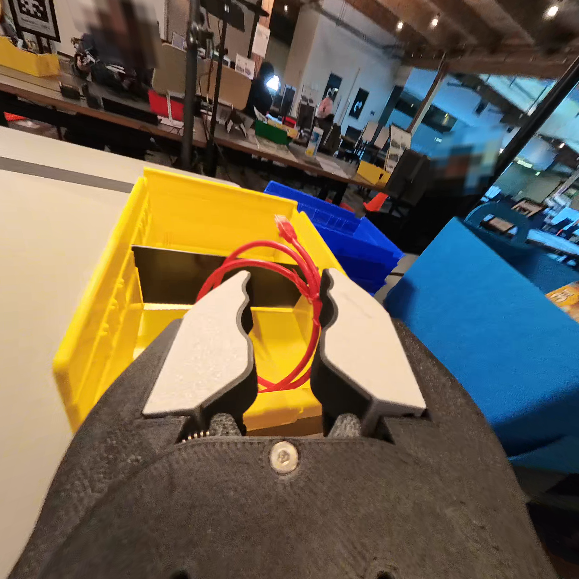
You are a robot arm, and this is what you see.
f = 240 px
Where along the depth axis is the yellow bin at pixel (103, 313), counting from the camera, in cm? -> 16 centimetres.
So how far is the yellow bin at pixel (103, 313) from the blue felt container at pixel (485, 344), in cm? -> 49 centimetres.
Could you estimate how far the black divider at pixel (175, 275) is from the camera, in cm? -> 25 centimetres.
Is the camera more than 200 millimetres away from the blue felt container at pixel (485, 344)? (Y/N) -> Y.
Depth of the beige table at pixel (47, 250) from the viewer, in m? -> 0.29 metres.
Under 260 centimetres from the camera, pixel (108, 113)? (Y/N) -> Y.
